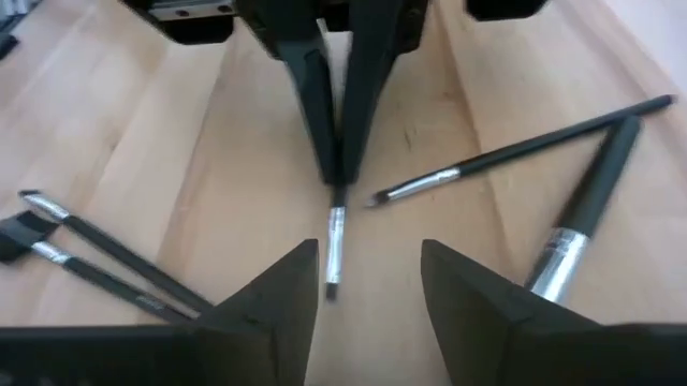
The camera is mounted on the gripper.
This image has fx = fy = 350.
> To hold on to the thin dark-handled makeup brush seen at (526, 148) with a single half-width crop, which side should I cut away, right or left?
left
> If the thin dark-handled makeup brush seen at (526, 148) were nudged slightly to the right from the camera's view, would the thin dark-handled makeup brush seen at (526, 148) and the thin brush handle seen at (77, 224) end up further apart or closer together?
further apart
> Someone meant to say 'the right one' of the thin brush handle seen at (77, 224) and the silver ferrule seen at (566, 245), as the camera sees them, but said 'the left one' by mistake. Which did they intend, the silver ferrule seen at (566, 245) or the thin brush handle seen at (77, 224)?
the silver ferrule
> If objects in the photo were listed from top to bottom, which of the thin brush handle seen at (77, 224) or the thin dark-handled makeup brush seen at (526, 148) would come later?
the thin brush handle
